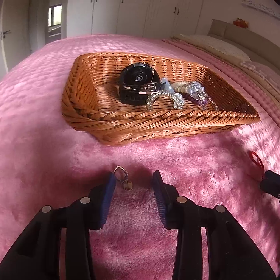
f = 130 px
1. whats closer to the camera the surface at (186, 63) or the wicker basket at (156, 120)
the wicker basket at (156, 120)
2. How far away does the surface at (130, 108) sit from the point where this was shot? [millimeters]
172 millimeters
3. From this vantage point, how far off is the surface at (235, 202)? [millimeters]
117 millimeters
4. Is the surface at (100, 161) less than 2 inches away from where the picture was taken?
no
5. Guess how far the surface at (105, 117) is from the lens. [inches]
3.2 inches
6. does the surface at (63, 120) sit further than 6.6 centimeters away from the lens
yes
